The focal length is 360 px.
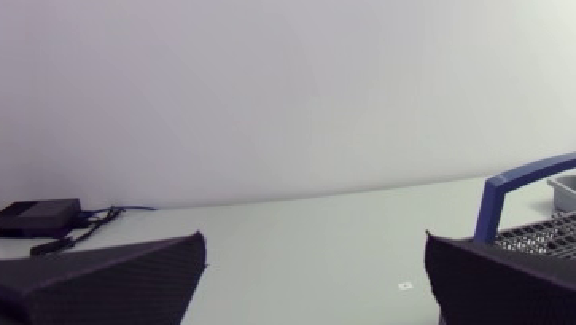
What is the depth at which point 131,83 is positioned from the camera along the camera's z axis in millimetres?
746

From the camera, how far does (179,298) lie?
8.7cm

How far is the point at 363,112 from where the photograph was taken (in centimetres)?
77.5

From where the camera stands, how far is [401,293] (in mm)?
441

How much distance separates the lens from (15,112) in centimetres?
75.3

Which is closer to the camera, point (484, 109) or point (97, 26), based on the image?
point (97, 26)

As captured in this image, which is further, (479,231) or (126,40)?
(126,40)

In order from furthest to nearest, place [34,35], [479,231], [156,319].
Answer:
1. [34,35]
2. [479,231]
3. [156,319]

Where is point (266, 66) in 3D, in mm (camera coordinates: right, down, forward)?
(-47, -203, 744)

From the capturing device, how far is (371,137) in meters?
0.790

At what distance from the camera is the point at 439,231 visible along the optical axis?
22.90 inches

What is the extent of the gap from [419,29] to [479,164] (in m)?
0.371

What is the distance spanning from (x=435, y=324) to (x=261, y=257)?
11.92 inches

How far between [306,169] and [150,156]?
14.21 inches

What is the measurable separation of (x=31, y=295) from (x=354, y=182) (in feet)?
2.623

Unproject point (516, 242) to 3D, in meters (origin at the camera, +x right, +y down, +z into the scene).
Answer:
(0.220, 0.081, 0.294)

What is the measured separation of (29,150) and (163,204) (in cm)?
41.4

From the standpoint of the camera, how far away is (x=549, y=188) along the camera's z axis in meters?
0.669

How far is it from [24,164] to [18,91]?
195mm

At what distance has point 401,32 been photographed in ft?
2.392

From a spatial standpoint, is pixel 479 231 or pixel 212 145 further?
pixel 212 145

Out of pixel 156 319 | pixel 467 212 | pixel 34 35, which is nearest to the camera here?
pixel 156 319

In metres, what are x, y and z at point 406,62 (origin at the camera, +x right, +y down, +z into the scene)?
(0.260, -0.221, 0.747)
